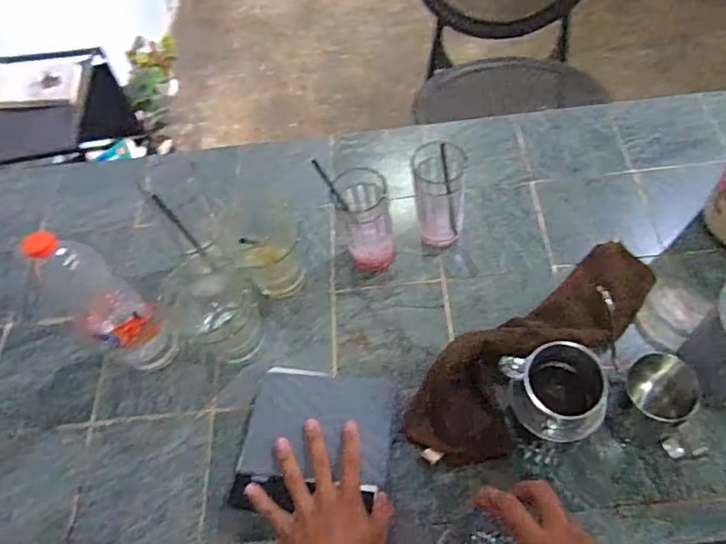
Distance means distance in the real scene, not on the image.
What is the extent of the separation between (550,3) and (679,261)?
2.649 feet

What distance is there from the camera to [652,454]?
0.569m

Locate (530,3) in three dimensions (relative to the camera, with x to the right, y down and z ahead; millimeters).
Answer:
(387, -619, 1215)

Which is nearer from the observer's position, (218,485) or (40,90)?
(218,485)

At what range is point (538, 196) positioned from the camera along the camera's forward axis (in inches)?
30.76

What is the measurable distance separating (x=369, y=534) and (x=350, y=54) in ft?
7.757

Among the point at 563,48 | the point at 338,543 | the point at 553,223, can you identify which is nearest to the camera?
the point at 338,543

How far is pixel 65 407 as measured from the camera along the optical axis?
0.711 metres

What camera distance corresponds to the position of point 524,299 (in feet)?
2.252

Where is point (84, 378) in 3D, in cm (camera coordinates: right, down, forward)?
(-35.7, 13.7, 72.9)

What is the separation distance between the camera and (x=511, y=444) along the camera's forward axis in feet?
1.972

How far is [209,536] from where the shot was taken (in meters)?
0.610

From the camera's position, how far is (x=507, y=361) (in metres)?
0.523

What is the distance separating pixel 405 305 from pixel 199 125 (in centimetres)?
211.8

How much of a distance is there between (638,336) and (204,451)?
0.537 meters

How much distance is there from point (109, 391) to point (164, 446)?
111mm

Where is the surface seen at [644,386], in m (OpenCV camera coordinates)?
(0.312, 0.126, 0.576)

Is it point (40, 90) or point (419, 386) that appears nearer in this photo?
point (419, 386)

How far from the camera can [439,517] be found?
22.72 inches

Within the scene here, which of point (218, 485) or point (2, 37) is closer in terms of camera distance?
point (218, 485)

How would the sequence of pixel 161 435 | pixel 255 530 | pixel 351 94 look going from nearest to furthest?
pixel 255 530
pixel 161 435
pixel 351 94

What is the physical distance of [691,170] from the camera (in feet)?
2.460

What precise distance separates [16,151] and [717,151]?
1553 millimetres
